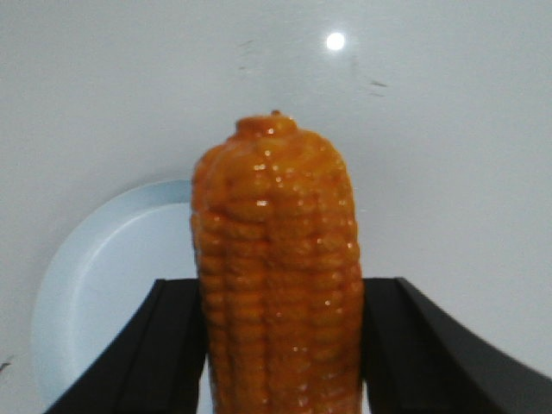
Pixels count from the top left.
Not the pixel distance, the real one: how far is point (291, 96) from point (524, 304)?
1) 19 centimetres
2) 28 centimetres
1) 19 centimetres
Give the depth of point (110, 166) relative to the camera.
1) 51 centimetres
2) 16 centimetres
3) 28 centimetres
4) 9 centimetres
3) 28 centimetres
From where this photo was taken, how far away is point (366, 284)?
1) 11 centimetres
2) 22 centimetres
1) 11 centimetres
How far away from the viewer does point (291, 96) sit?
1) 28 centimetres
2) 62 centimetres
1) 28 centimetres
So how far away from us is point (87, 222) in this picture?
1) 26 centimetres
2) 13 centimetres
1) 26 centimetres
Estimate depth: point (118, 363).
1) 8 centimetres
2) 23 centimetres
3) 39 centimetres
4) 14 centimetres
1) 8 centimetres
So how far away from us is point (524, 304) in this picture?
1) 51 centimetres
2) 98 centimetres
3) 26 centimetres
3) 26 centimetres
